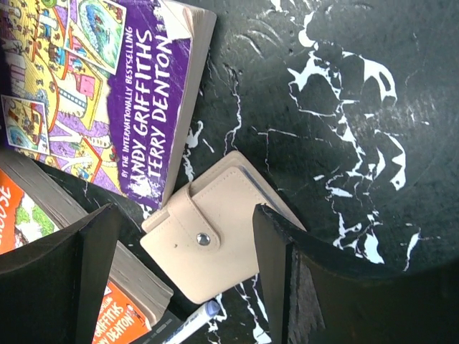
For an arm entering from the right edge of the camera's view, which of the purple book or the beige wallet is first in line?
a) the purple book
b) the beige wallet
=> b
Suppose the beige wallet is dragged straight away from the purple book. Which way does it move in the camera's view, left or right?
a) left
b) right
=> b
